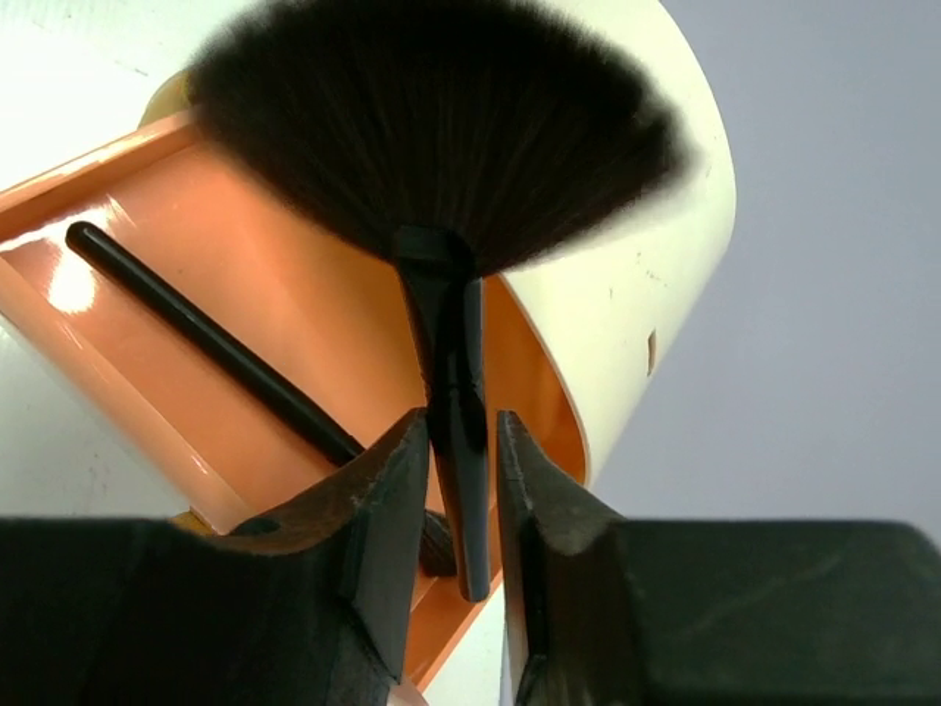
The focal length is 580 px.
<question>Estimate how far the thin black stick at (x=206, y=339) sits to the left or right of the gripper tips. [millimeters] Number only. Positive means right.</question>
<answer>-77</answer>
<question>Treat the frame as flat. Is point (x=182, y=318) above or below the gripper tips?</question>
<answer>above</answer>
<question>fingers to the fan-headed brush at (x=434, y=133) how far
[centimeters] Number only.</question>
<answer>7.9</answer>
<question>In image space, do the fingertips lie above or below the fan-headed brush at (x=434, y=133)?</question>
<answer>below</answer>
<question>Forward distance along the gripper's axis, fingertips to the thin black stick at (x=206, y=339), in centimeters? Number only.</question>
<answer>3.0</answer>
